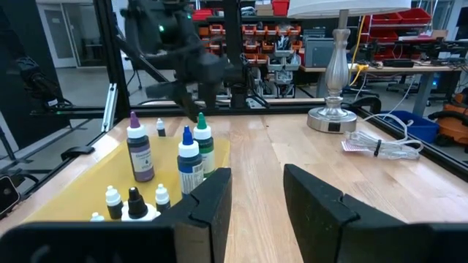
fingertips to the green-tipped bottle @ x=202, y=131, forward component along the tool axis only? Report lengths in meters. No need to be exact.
~0.24 m

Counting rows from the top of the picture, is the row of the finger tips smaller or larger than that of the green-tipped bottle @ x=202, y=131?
larger

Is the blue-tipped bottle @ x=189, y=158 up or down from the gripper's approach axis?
down

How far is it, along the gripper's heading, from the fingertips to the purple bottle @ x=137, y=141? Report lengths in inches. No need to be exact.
~10 in

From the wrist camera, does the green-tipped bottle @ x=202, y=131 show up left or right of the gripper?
left

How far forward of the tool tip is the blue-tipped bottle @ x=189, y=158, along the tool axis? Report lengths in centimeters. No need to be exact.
~19 cm

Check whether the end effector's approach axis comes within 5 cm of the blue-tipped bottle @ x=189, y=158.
no

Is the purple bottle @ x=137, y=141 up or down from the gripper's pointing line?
down

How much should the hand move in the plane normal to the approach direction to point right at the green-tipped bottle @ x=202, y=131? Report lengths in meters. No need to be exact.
left by 0.06 m and down by 0.07 m

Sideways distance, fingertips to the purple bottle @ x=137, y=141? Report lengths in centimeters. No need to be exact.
left by 17 cm

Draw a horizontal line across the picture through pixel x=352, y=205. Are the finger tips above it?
yes

